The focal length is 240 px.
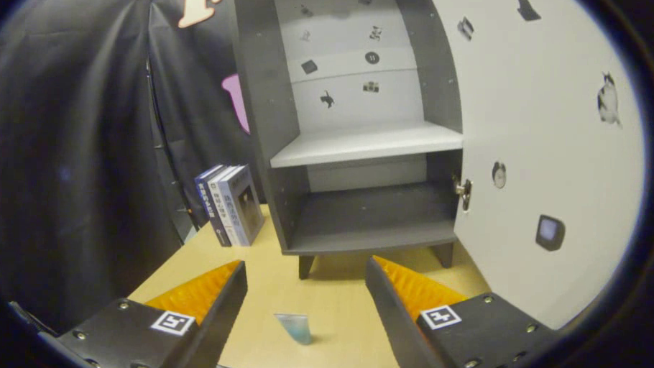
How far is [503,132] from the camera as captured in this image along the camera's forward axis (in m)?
0.22

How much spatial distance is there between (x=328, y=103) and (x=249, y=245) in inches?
19.90

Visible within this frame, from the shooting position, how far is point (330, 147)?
42.5 centimetres

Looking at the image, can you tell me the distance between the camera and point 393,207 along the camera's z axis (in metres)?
0.52

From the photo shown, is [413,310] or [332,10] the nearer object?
[413,310]

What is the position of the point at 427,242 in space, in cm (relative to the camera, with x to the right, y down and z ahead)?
(18.2, 12.1, 38.4)

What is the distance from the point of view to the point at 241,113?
2.505ft

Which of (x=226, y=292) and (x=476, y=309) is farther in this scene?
(x=226, y=292)

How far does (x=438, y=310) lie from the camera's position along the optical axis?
0.08 metres

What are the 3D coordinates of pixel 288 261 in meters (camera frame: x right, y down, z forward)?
(-0.089, 0.215, 0.536)

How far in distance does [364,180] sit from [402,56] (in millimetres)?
411

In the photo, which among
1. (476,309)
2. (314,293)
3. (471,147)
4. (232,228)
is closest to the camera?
(476,309)

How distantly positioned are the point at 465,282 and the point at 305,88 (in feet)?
2.16

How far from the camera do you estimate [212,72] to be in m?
0.70

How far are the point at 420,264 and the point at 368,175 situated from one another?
304 mm

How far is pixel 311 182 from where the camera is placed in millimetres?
654

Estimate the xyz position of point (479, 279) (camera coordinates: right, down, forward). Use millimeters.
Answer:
(309, 222, 359)

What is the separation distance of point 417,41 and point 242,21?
418 mm

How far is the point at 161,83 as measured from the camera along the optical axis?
691 millimetres

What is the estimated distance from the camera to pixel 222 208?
0.60 m

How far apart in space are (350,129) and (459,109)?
0.31 metres

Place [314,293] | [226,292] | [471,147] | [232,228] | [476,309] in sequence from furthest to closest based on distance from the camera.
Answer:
[232,228]
[314,293]
[471,147]
[226,292]
[476,309]

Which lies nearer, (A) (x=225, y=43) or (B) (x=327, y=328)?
(B) (x=327, y=328)
